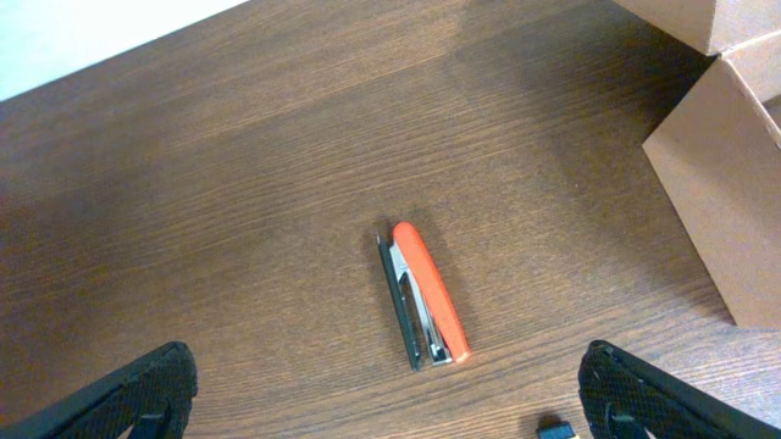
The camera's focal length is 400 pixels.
Q: left or right for the orange stapler @ 408,262
A: To grasp the orange stapler @ 408,262, the jaws have to slide right.
Q: How far forward along the tool axis does the orange stapler @ 408,262 sit relative to the gripper's fingertips? I need it in cm. Roughly is fine.
A: For the fingertips to be even with the orange stapler @ 408,262, the arm must advance 17 cm.
